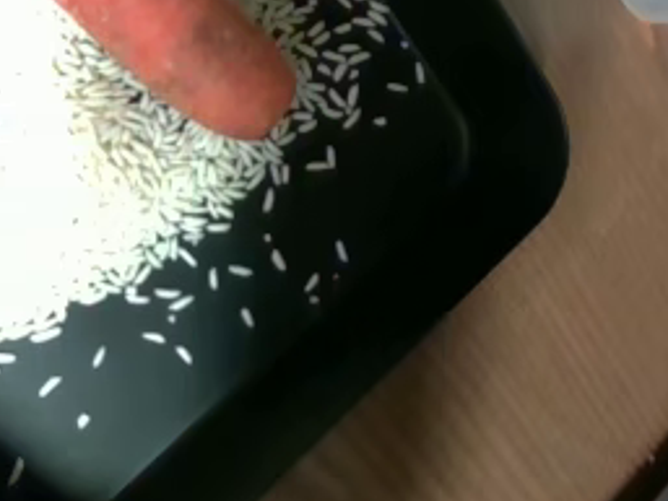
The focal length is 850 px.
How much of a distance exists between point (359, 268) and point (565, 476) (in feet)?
0.39

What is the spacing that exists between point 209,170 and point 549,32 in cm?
12.1

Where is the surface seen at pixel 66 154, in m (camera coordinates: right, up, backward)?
(-0.066, 0.024, -0.223)

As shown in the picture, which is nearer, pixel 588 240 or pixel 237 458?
pixel 237 458

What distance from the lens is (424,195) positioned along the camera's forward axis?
261 mm

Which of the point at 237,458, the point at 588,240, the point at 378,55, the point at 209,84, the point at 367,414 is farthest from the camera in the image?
the point at 588,240

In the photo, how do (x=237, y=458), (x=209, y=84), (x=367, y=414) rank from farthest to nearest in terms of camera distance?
(x=367, y=414)
(x=237, y=458)
(x=209, y=84)

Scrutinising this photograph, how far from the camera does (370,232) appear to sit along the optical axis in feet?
0.84

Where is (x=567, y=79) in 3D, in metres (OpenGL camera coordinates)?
(0.079, 0.058, -0.277)

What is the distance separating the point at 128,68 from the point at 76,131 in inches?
0.99

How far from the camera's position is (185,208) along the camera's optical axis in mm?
236

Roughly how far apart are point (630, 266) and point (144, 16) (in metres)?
0.19

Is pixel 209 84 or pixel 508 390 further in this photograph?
pixel 508 390

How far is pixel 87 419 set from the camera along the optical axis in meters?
0.24

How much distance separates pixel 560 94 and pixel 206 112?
0.415ft

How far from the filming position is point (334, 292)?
0.837 feet

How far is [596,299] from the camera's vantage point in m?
0.30

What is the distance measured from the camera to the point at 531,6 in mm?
268

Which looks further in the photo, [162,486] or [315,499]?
[315,499]

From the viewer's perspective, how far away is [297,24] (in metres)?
0.24

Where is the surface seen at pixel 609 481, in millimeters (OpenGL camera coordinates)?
(107, -89, -312)

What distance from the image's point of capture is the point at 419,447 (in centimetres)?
27.9

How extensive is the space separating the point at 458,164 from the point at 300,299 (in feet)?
0.21
